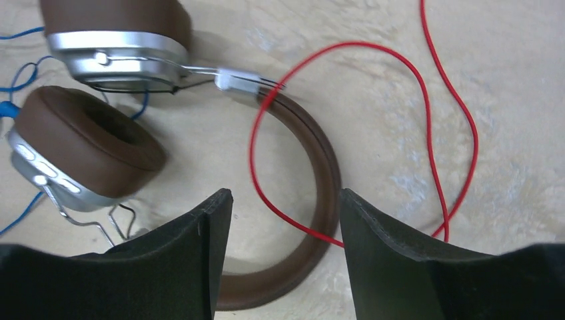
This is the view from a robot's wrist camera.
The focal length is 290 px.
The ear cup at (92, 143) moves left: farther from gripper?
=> Yes
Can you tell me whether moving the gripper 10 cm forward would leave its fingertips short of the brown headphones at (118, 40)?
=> No
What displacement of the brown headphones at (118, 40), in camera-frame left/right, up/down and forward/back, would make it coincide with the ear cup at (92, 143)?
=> Left by 1.1 cm, down by 5.3 cm, back by 0.3 cm
